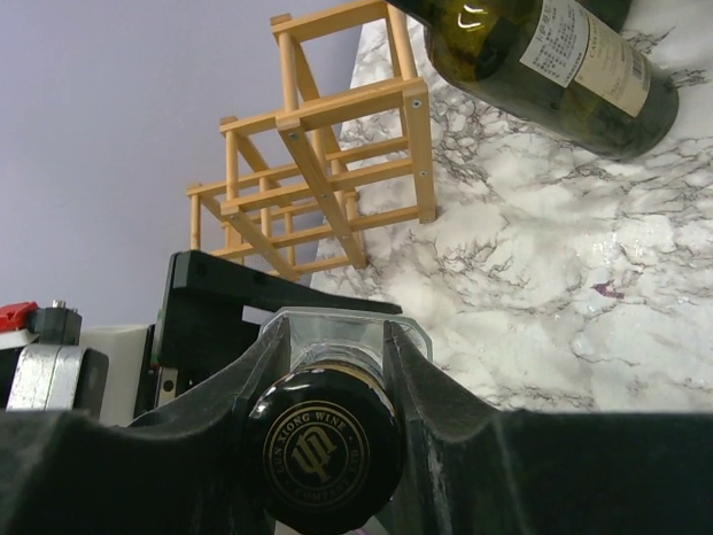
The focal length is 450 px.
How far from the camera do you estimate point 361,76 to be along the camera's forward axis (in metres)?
0.752

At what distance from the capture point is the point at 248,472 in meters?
0.084

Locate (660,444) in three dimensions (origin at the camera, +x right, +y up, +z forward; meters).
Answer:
(0.022, -0.013, 0.031)

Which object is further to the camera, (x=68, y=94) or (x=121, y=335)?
(x=68, y=94)

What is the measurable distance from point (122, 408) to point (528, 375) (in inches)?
13.78

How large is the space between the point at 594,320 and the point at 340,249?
43.5 centimetres

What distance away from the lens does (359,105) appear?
0.368m

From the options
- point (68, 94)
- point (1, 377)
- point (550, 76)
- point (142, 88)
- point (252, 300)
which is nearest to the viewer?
point (1, 377)

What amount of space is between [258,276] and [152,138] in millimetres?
537

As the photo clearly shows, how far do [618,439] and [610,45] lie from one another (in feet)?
1.074

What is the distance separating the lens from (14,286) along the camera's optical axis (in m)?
0.625

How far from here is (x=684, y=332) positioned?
1.054 ft

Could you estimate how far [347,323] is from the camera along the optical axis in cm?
16.8

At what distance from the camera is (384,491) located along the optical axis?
0.085 meters

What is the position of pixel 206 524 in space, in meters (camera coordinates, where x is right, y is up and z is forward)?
(-0.023, -0.040, 0.069)

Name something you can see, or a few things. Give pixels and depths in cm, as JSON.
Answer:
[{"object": "black cap", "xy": [323, 463], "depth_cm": 8.5}]

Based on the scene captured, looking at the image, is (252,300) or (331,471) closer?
(331,471)

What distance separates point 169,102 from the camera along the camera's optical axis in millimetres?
682
